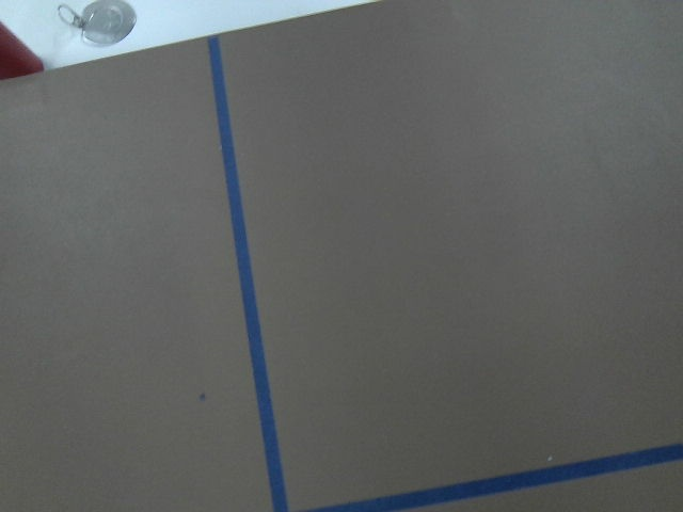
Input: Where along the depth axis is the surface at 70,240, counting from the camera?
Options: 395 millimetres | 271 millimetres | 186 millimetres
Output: 395 millimetres
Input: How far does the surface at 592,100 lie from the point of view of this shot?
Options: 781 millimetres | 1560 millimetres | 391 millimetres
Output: 391 millimetres
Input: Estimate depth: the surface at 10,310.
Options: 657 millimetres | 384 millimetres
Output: 384 millimetres
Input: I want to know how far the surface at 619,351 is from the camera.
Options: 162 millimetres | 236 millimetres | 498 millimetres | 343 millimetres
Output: 343 millimetres
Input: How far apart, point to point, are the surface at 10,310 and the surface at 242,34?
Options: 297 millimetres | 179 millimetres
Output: 297 millimetres
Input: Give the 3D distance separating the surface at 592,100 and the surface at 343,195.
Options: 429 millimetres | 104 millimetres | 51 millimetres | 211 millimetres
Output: 211 millimetres
